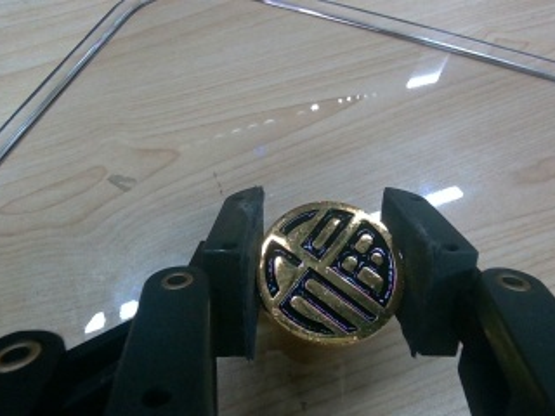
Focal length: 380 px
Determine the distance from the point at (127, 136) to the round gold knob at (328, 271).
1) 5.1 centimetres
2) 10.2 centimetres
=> 2
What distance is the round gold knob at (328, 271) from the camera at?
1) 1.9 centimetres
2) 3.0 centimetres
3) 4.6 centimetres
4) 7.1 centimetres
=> 4
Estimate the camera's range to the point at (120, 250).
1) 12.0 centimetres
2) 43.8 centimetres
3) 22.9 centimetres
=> 1
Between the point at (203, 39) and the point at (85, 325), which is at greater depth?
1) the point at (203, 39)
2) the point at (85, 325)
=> 1
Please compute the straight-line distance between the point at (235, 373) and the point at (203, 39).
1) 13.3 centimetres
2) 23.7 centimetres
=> 1
